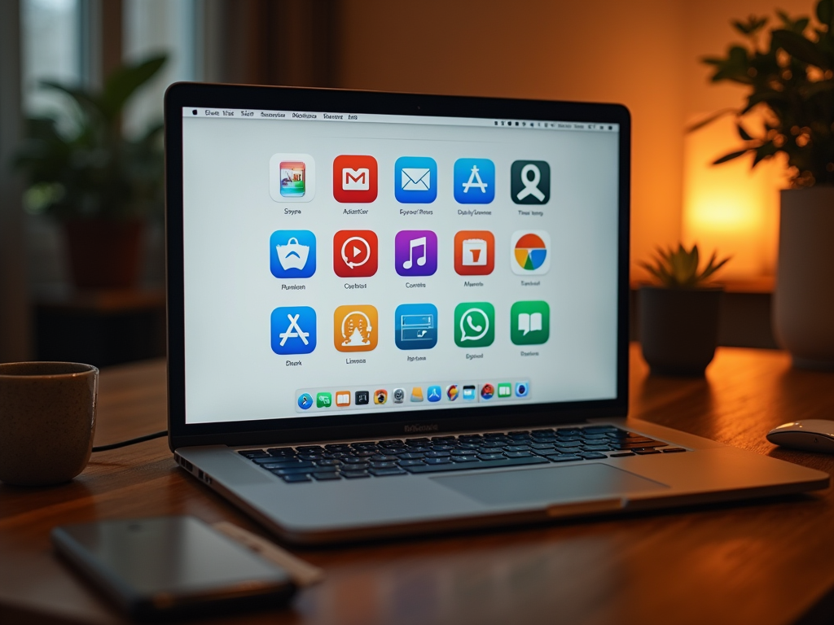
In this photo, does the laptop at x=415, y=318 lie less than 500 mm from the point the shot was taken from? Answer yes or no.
No

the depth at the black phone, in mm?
Around 673 mm

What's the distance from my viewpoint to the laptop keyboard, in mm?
Around 884 mm

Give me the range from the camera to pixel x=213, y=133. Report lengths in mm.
Around 896 mm

